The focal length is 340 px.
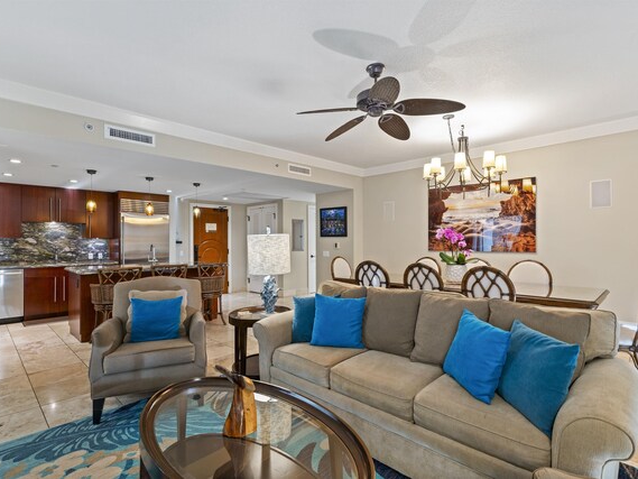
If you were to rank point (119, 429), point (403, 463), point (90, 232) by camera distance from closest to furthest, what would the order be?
point (403, 463) < point (119, 429) < point (90, 232)

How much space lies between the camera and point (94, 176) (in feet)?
17.4

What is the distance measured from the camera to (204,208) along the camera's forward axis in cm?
821

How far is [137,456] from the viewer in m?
2.06

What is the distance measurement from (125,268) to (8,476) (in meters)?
2.84

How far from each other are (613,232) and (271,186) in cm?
472

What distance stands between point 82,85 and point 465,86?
131 inches

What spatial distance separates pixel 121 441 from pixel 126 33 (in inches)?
105

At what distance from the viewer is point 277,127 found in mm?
3963

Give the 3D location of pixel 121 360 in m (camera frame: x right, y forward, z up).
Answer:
(-1.46, 2.49, -0.89)

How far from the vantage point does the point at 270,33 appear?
7.28 ft

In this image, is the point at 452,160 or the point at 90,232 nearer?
the point at 452,160

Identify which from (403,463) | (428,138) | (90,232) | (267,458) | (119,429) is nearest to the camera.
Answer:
(267,458)

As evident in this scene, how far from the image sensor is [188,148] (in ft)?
13.1

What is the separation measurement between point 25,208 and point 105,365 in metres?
5.34

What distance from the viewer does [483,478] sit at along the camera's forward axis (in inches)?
60.6

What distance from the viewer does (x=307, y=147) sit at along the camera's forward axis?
15.8 ft

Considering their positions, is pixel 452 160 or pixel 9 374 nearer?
pixel 9 374

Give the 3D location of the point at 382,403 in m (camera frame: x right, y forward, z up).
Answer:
(0.36, 1.94, -0.93)

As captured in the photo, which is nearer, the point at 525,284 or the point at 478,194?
the point at 525,284

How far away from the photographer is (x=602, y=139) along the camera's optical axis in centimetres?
404

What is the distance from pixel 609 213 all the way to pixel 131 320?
17.1 ft

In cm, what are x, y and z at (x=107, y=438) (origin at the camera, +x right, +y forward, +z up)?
(-142, 225, -132)
